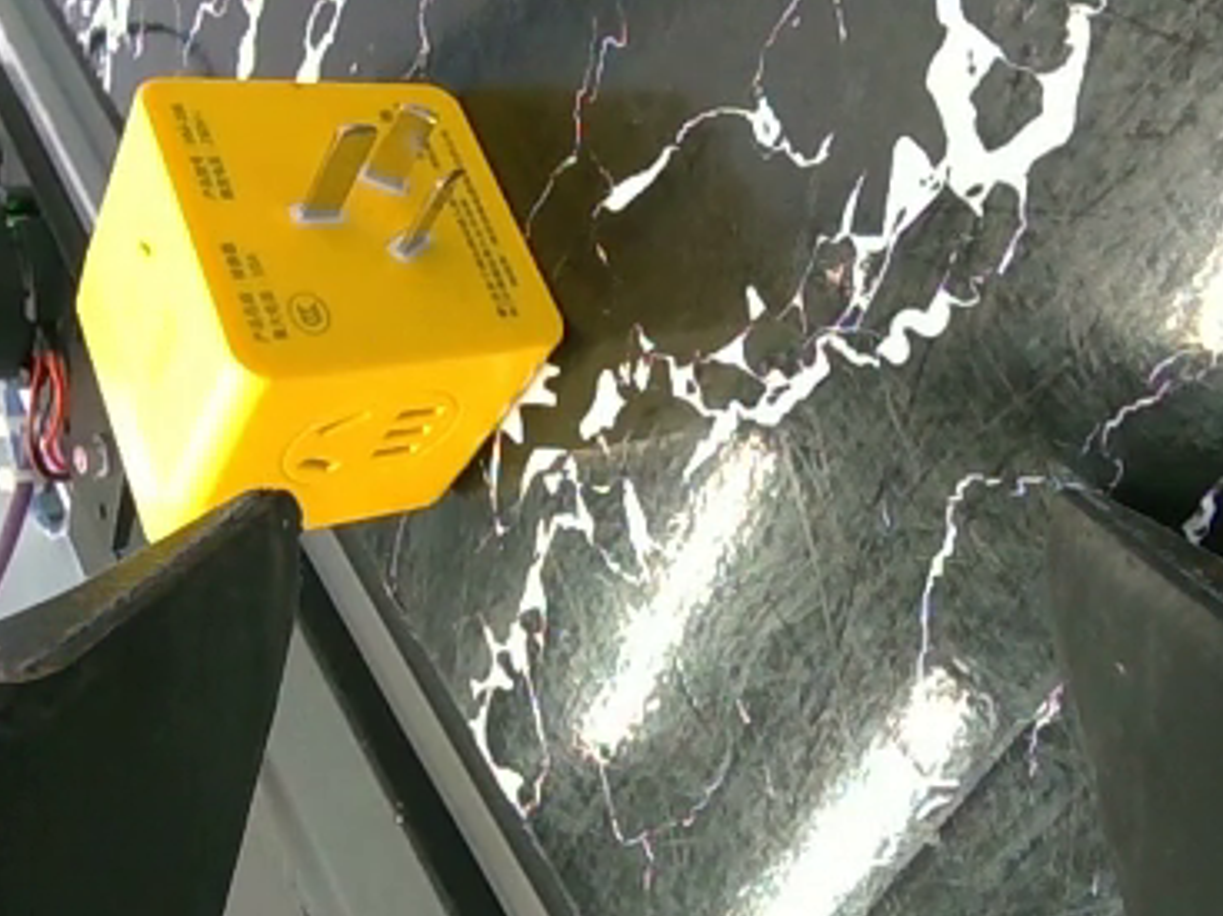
Question: Find the true width of the yellow cube near 318,311.
Answer: 0.086 m

Question: distance camera the yellow cube near 318,311
Answer: 0.201 m

